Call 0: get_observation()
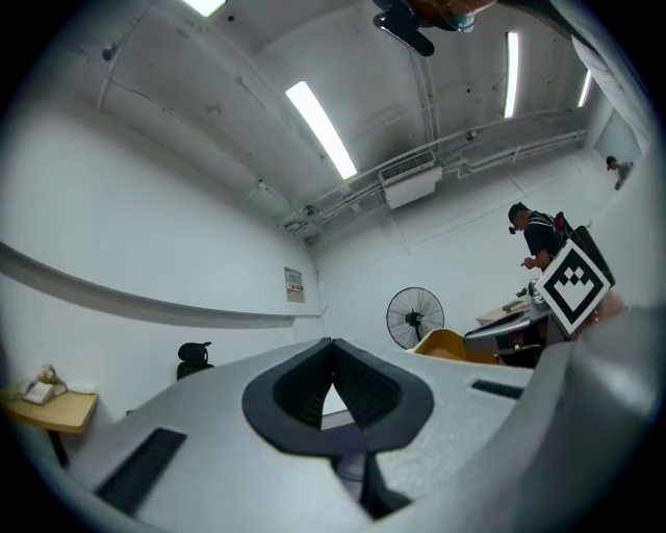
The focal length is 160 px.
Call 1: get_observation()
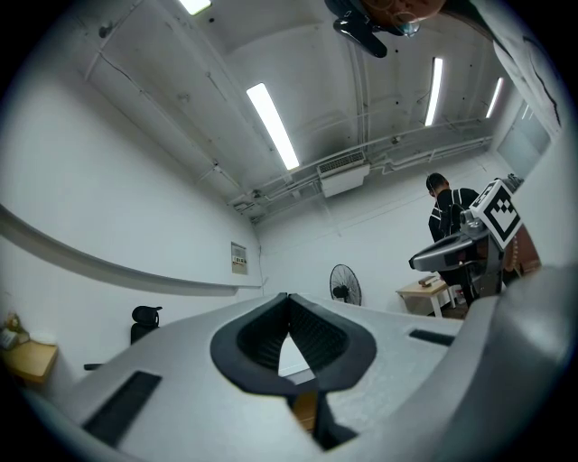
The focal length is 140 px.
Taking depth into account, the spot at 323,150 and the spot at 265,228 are 213 centimetres apart.
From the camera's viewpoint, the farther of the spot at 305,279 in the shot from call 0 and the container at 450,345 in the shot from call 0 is the spot at 305,279 in the shot from call 0.
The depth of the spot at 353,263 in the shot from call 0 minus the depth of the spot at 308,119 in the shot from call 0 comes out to 175 centimetres.
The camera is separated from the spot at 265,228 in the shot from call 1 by 324 centimetres.
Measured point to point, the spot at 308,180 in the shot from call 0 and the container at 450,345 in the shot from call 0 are 261 centimetres apart.
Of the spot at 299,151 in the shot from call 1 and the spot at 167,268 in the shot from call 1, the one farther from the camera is the spot at 299,151 in the shot from call 1.
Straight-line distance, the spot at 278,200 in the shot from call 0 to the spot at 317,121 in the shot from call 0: 135 centimetres.
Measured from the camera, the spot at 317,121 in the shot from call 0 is 117 centimetres away.
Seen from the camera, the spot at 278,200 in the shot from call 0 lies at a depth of 228 centimetres.
